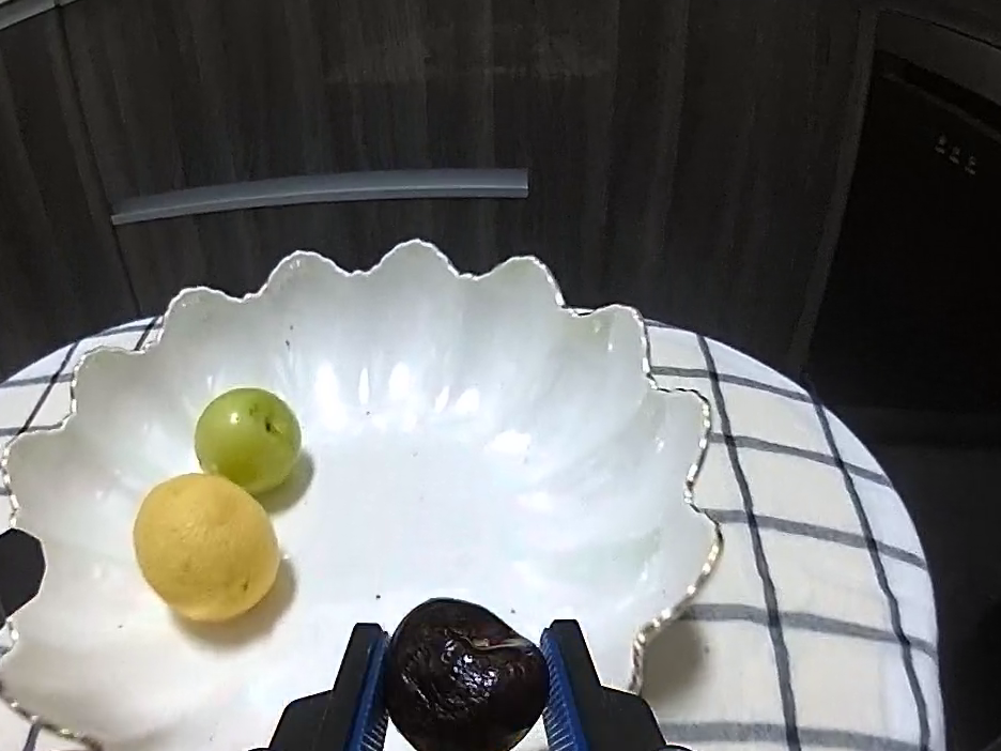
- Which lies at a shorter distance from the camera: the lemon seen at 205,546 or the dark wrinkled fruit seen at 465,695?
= dark wrinkled fruit
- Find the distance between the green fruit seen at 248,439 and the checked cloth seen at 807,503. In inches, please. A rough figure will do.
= 10
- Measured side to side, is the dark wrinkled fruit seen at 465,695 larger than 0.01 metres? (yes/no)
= Yes.
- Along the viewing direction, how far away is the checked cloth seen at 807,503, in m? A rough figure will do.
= 0.29
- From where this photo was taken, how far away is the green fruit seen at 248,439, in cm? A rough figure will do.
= 27
